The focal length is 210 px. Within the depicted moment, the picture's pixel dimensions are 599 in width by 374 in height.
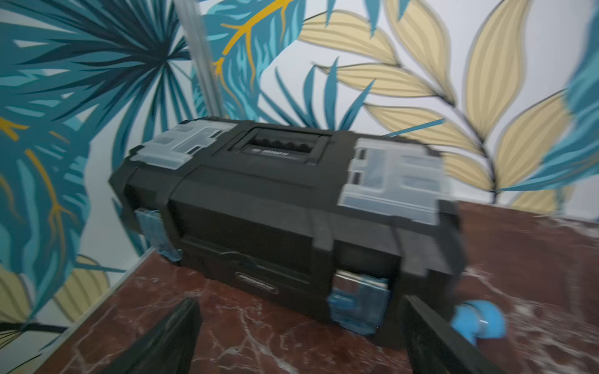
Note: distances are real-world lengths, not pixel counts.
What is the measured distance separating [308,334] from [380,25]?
0.470 meters

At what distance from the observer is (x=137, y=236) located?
1.365 feet

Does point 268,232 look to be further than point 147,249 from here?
No

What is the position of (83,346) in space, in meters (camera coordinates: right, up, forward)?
(-0.282, -0.197, 0.274)

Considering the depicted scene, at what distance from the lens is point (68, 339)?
0.926ft

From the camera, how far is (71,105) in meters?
0.298

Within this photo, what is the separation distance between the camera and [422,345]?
7.9cm

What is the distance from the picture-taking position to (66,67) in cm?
28.7

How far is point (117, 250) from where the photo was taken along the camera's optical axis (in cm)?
38.7

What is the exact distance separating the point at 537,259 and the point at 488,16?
365 millimetres

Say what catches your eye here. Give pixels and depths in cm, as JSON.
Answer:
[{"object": "small blue rubbery toy", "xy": [479, 320], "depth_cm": 24.1}, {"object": "large black plastic toolbox", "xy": [259, 207], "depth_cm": 20.1}, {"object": "dark red-brown marble-patterned desk", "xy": [259, 333], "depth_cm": 27.6}]

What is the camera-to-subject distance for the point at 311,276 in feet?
0.644

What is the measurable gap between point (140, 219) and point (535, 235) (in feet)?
2.061

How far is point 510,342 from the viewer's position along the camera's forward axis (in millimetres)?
255

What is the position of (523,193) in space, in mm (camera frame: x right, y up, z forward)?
(465, -13, 431)

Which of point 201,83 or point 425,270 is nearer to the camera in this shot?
point 425,270

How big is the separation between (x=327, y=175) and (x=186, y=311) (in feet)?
0.545

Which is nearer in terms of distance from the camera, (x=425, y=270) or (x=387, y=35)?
(x=425, y=270)
